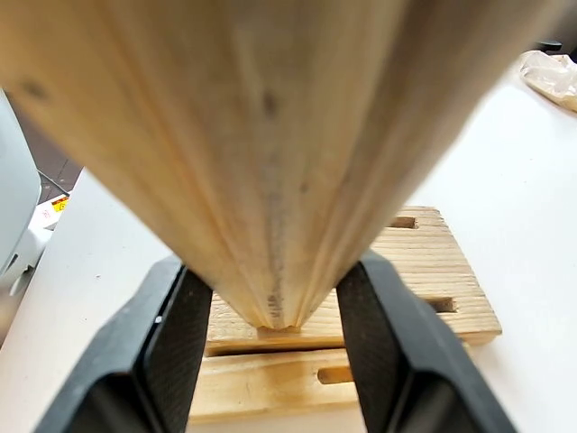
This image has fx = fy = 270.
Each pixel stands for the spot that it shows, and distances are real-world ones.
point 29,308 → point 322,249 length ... 0.264 m.
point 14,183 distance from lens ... 0.198 m.
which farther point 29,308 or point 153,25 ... Point 29,308.
